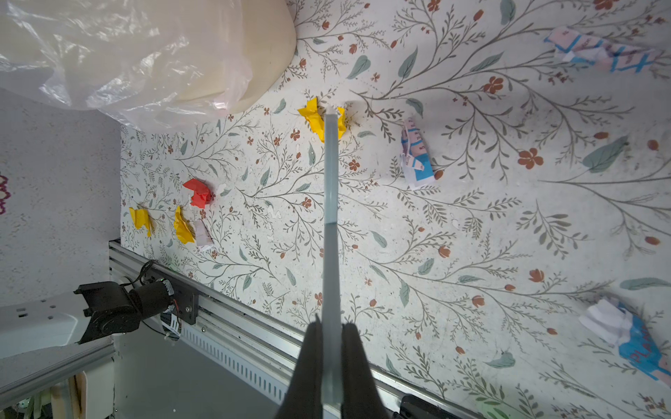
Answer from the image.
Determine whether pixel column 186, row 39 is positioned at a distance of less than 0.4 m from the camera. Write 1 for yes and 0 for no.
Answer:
1
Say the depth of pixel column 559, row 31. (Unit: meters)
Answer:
0.206
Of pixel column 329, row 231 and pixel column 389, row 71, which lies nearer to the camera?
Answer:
pixel column 329, row 231
